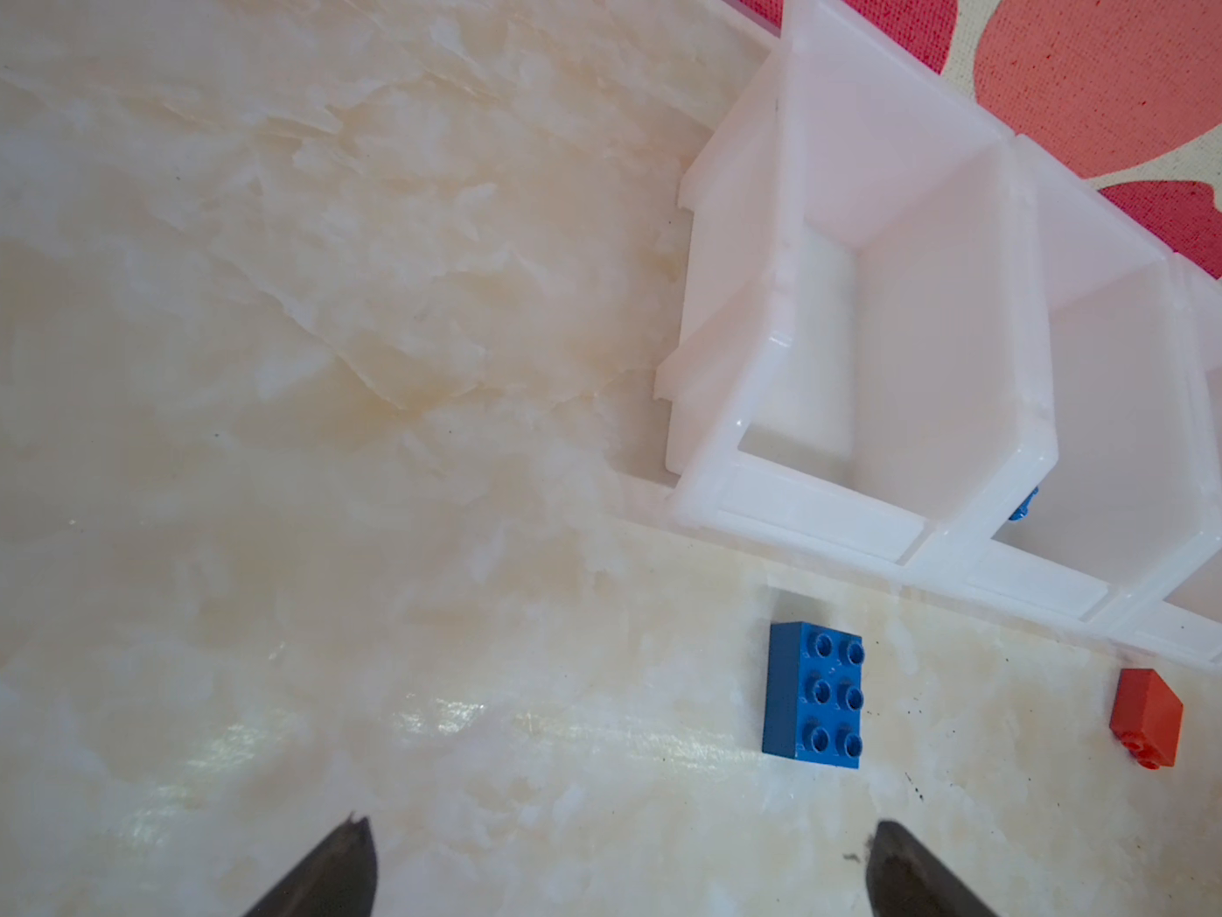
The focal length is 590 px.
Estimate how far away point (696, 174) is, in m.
0.255
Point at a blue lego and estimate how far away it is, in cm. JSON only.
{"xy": [816, 702], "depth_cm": 22.0}
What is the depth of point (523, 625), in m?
0.202
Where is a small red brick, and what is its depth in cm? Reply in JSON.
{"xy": [1148, 705], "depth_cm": 32.3}
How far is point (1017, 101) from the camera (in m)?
0.387
